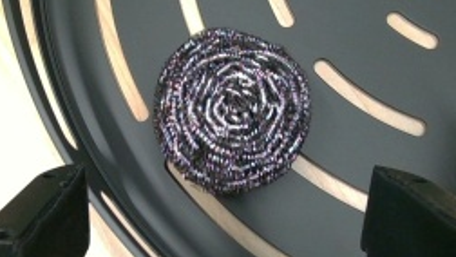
Prompt: If the tray at (x=384, y=22) stays put, which way does the scourer go to reach it, right or left?
Response: right

Prompt: In the image, should the tray at (x=384, y=22) move up or down to reach the scourer?
Response: down

Prompt: With the gripper camera view in mind, would the scourer be narrower than 3 cm?
Response: no

